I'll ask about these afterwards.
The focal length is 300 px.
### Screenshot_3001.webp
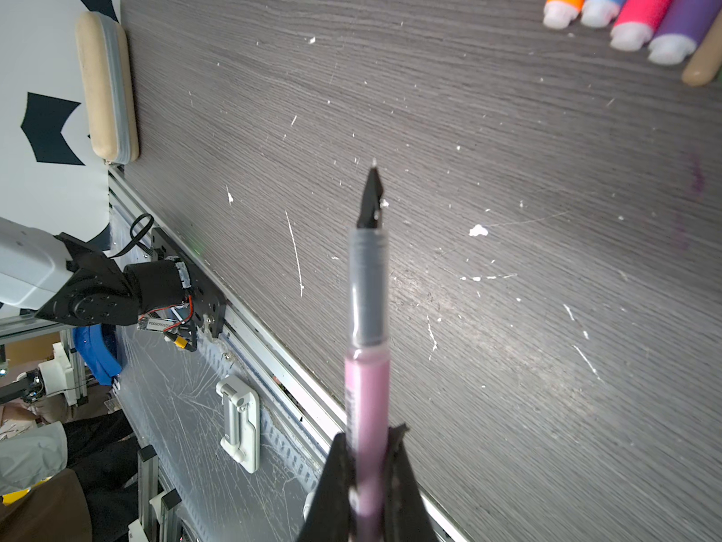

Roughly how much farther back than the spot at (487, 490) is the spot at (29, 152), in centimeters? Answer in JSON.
{"estimate_cm": 28.5}
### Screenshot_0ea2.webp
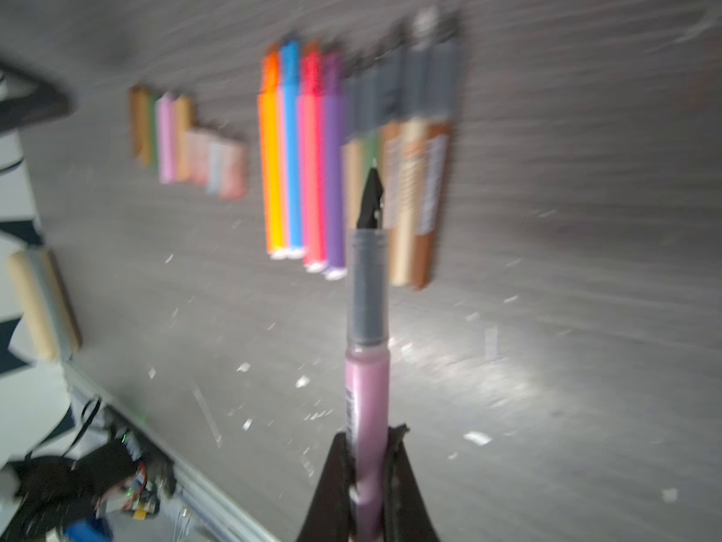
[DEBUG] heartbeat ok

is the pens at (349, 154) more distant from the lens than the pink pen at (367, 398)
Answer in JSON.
{"estimate": true}
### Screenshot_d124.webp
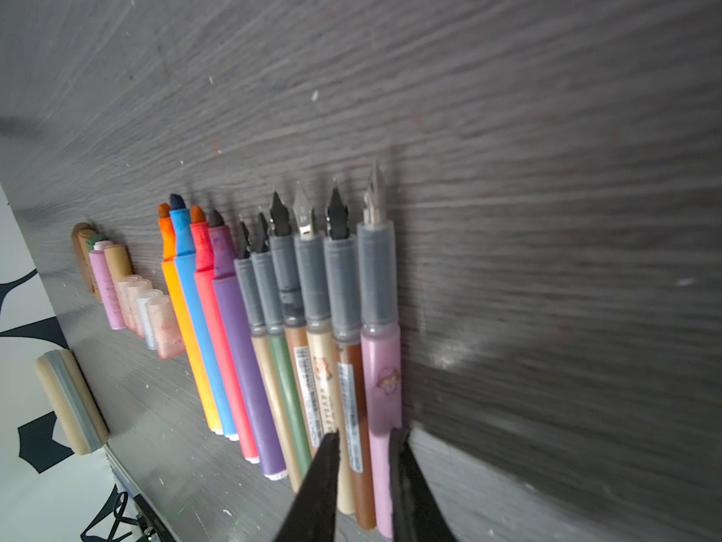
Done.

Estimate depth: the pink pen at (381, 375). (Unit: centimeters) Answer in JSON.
{"estimate_cm": 9.1}
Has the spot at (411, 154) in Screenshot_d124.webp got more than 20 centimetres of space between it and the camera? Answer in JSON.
{"estimate": false}
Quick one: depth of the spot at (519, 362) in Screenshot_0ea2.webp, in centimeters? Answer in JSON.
{"estimate_cm": 15.4}
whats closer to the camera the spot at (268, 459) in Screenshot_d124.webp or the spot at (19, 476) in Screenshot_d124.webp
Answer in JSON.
{"estimate": "spot at (268, 459) in Screenshot_d124.webp"}
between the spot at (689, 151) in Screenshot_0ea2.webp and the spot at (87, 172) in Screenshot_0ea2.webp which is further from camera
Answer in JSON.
{"estimate": "spot at (87, 172) in Screenshot_0ea2.webp"}
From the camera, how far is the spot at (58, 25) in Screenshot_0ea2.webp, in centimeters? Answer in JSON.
{"estimate_cm": 34.1}
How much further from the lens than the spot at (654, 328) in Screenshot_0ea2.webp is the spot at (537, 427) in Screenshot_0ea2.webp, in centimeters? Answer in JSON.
{"estimate_cm": 3.3}
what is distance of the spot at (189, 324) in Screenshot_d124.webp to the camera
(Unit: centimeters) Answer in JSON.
{"estimate_cm": 15.6}
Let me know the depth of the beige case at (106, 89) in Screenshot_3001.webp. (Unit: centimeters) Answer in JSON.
{"estimate_cm": 42.9}
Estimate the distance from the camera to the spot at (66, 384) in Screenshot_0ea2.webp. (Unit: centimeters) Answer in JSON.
{"estimate_cm": 64.5}
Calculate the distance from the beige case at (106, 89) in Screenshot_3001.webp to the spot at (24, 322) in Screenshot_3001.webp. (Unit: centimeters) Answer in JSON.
{"estimate_cm": 45.7}
